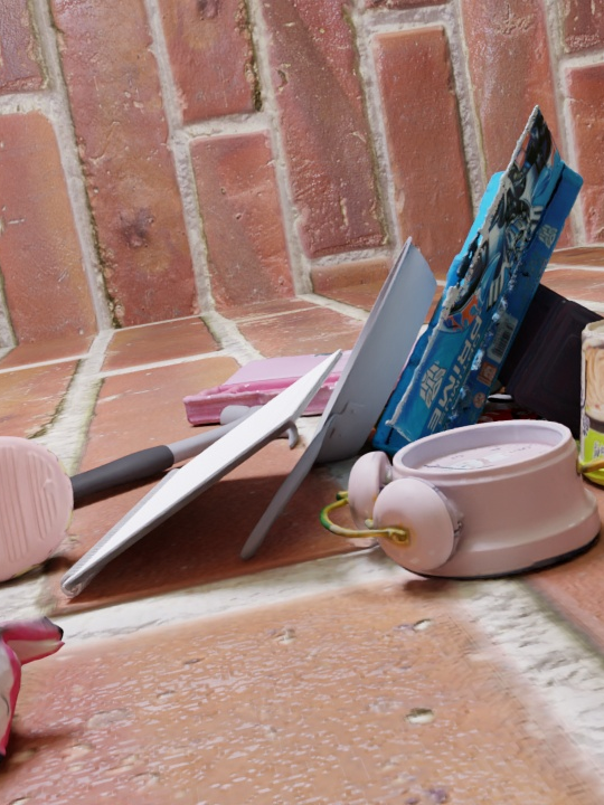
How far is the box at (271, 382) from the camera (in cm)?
111.0
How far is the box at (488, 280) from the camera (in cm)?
74.2
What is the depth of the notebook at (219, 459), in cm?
69.9
